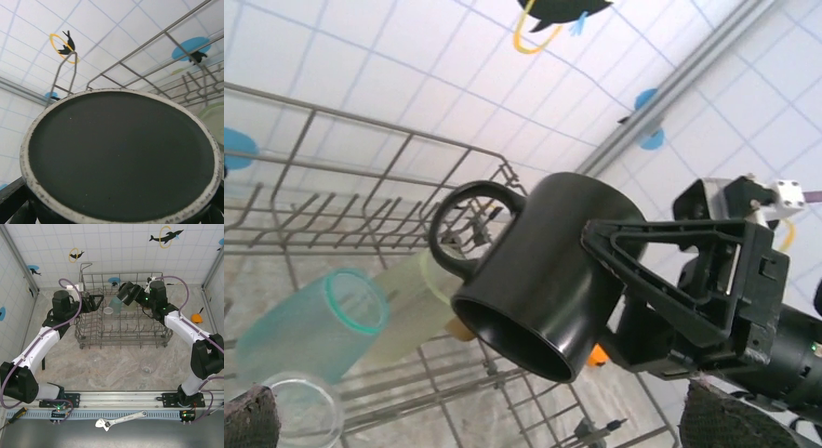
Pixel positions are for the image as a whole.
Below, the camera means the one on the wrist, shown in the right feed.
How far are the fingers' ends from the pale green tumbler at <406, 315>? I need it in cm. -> 25.6 centimetres.
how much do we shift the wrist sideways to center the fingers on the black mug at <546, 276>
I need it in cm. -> Right: 3.4 centimetres.
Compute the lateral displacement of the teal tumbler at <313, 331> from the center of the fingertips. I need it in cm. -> Left: 10.8 centimetres.
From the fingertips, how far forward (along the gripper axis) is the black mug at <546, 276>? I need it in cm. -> 11.7 centimetres.
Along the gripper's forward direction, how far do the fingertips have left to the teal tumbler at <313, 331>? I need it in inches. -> 6.1 inches.
